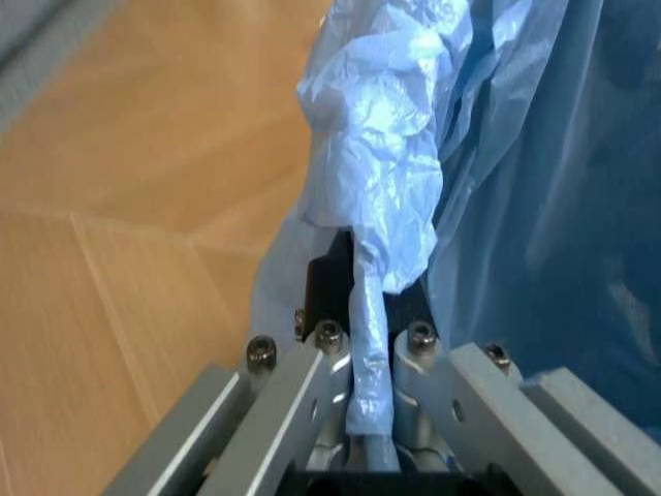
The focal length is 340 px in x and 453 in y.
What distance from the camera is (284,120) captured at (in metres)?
0.680

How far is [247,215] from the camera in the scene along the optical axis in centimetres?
55.4

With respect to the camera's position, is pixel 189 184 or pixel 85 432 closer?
pixel 85 432

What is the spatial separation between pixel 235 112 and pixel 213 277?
303 mm

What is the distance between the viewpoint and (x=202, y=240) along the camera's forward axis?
0.520 meters

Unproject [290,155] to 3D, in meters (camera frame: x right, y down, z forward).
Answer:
(-0.068, -0.135, 0.633)

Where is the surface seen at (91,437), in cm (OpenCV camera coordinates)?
(-27.2, 16.3, 38.0)

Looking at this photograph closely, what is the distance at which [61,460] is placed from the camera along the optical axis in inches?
14.44

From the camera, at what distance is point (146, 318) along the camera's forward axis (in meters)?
0.452

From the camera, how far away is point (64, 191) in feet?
1.738

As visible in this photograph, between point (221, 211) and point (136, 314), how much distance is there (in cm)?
17.4

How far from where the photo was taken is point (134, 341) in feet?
1.434

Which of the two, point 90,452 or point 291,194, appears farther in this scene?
point 291,194

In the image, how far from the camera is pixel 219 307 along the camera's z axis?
1.551 feet

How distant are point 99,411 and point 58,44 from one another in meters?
0.643

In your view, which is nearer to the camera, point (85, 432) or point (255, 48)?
point (85, 432)

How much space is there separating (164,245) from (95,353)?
0.143m

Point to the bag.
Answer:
(370,310)
